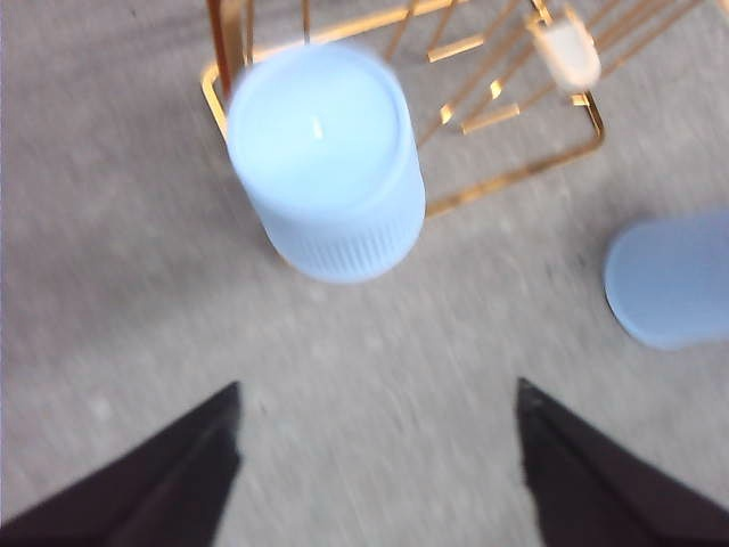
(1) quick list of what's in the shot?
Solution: two blue cylindrical items, gold wire rack, dark gripper fingers
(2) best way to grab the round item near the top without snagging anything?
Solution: grip its sides, pull clear of wires
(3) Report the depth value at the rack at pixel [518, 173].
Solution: ~13.3 inches
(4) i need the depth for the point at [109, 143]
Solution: ~11.5 inches
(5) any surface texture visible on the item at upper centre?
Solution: Its lower side has fine vertical ridges.
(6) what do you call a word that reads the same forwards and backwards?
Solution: It's called a palindrome.
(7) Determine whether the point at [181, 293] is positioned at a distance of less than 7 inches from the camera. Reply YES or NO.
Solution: NO
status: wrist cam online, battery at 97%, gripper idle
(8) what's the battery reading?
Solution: 97%
